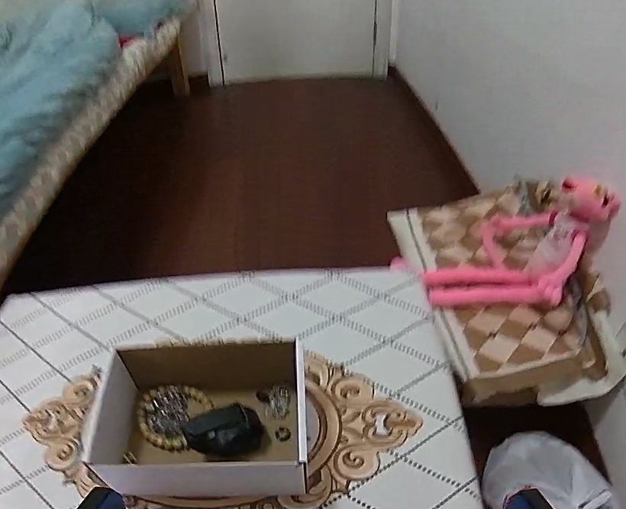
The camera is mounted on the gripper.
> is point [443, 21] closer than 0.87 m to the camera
no
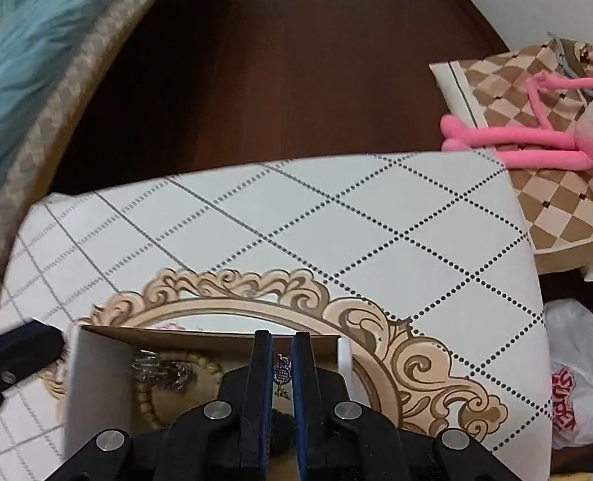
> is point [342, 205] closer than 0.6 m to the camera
yes
